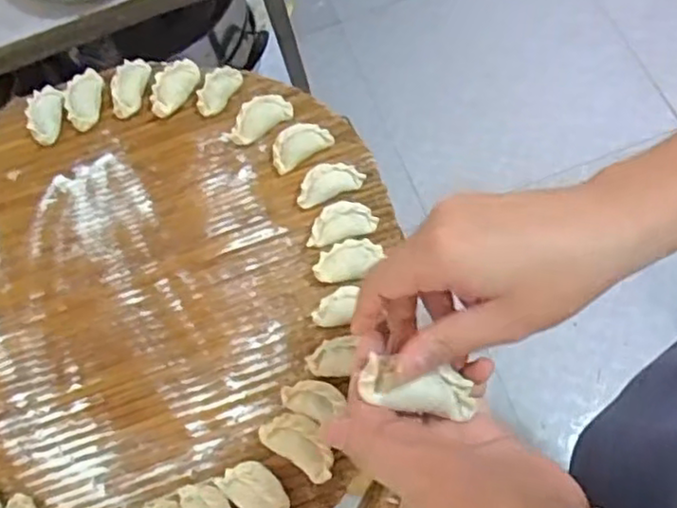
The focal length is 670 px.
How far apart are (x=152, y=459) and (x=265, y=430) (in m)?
0.093

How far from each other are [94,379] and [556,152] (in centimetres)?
123.1

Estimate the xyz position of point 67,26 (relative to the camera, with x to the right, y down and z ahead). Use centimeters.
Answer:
(-32.3, -27.3, 80.3)

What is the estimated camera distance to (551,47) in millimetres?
1588

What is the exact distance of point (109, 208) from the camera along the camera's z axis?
1.961 ft

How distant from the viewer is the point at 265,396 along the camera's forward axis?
51.1 centimetres

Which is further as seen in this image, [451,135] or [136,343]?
[451,135]

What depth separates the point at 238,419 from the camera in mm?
509

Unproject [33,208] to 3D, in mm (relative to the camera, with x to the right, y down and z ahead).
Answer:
(-276, -42, 612)

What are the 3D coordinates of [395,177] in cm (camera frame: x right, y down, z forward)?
(13.3, -17.7, 154.1)

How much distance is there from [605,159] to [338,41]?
704 mm

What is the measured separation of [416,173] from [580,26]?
562 millimetres

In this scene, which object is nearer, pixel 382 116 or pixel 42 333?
pixel 42 333

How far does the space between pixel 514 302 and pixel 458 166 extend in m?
1.274

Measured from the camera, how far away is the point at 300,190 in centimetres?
57.3

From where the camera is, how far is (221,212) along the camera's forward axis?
581 mm

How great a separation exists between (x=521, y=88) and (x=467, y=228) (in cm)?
136.6

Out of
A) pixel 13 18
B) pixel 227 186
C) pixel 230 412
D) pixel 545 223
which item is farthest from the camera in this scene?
pixel 13 18

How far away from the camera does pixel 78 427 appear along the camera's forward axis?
52.5 centimetres

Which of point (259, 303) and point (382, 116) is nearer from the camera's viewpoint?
point (259, 303)

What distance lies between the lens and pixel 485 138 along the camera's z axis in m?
1.513

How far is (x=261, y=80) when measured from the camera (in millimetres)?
619

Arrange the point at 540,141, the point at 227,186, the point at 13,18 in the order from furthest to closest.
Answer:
the point at 540,141 → the point at 13,18 → the point at 227,186
